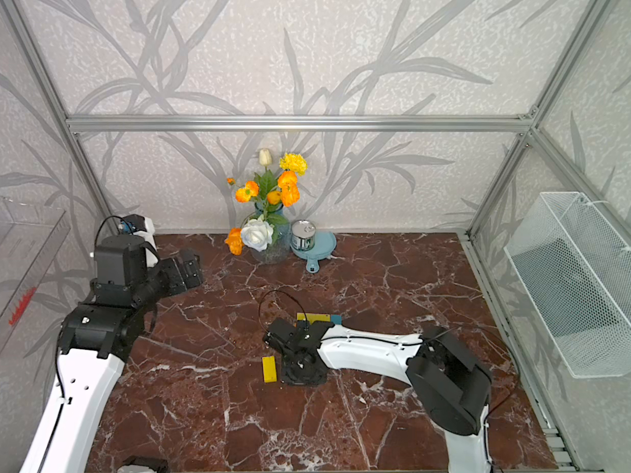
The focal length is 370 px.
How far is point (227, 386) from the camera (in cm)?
90.8
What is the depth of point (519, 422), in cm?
85.1
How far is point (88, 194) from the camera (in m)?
1.102
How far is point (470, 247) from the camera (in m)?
1.239
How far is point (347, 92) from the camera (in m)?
0.926
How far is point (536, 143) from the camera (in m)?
0.964
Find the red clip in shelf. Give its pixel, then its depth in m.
(23, 304), 0.668 m
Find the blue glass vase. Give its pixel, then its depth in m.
(268, 213), 1.016 m
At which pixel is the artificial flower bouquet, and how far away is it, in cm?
(277, 185), 78.6 cm
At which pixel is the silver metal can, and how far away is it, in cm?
(303, 229), 116.3 cm
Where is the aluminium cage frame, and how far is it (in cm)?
(81, 124), 95.1 cm
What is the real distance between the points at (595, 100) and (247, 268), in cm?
92.0
